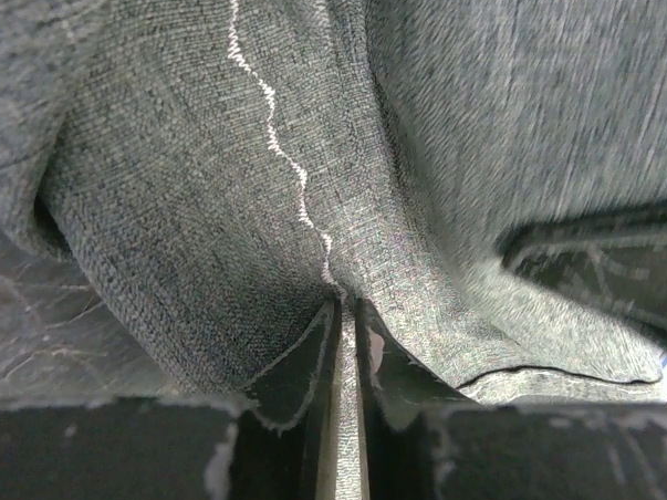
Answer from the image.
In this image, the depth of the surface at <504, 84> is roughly 9 centimetres.
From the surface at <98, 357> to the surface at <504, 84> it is 11 centimetres.
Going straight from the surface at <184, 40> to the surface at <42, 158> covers 4 centimetres.
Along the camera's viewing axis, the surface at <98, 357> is 11 centimetres out.
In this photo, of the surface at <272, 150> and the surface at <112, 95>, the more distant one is the surface at <272, 150>.
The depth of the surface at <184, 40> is 10 centimetres.
